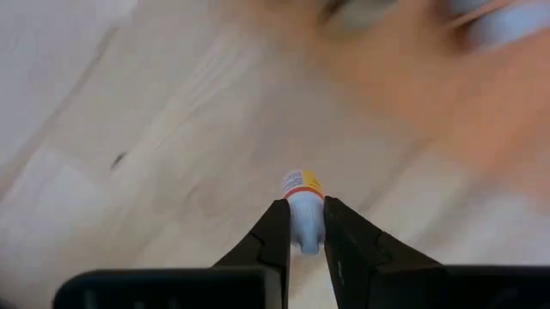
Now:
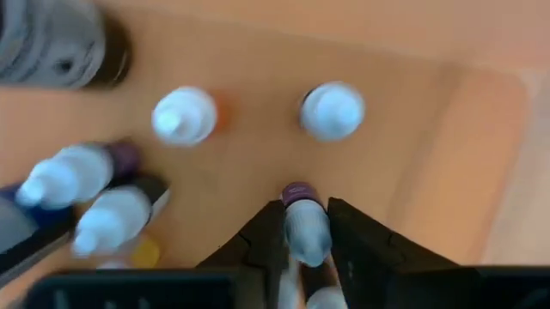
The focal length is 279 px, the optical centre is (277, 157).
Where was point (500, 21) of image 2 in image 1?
out of view
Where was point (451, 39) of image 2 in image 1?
out of view
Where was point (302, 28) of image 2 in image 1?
out of view
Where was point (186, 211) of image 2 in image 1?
out of view
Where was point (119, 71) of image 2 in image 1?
out of view
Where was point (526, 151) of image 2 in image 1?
out of view
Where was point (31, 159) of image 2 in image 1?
out of view
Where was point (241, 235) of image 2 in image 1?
on the gripper
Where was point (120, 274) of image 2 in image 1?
on the gripper
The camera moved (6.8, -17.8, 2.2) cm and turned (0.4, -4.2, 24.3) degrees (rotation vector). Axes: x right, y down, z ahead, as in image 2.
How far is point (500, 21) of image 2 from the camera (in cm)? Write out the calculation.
In image 1: out of view, so can't triangulate
Estimated depth ≈ 11.7 cm
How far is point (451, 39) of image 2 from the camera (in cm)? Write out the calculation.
In image 1: out of view, so can't triangulate
Estimated depth ≈ 11.8 cm
